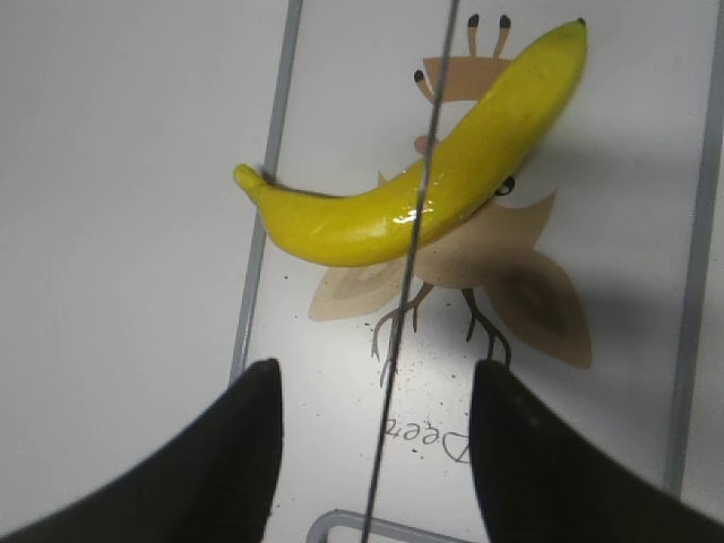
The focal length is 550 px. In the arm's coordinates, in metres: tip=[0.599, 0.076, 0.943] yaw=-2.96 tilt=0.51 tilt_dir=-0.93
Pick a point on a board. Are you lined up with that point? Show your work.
Board: at (634, 261)
Where the gripper would land: (449, 350)
Gap right in the picture: about 0.086 m
Gap up in the picture: about 0.043 m
Picture right, in the arm's axes = (cos(yaw), sin(yaw)) = (cos(-2.96), sin(-2.96)) = (-0.984, -0.181)
Picture up, in the arm's axes = (-sin(yaw), cos(yaw)) = (0.181, -0.984)
Move = gap right * picture right + gap up * picture up = 0.086 * (-0.984, -0.181) + 0.043 * (0.181, -0.984) = (-0.077, -0.058) m
Target = tip + move = (0.599, 0.076) + (-0.077, -0.058) = (0.522, 0.018) m
Distance to move = sqrt((-0.077)^2 + (-0.058)^2) = 0.096 m
Lined up (within 0.02 m)? 0.096 >= 0.02, so no
